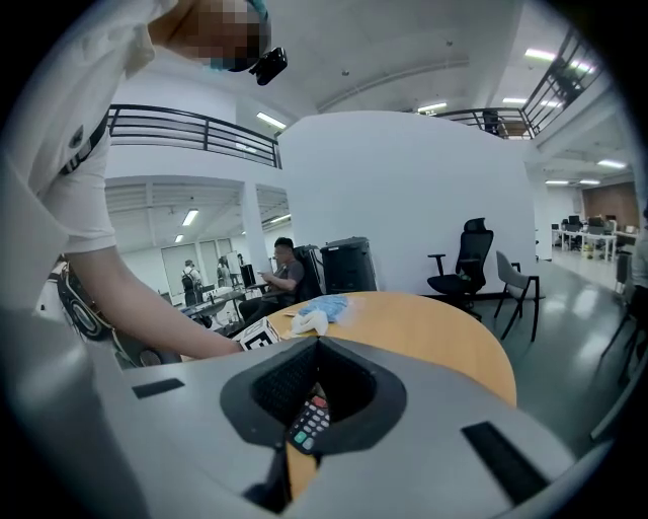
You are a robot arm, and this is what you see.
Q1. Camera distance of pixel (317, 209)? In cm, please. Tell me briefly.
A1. 252 cm or so.

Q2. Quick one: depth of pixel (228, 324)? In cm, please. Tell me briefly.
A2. 225 cm, roughly.

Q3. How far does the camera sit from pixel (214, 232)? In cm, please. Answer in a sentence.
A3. It's 430 cm away.

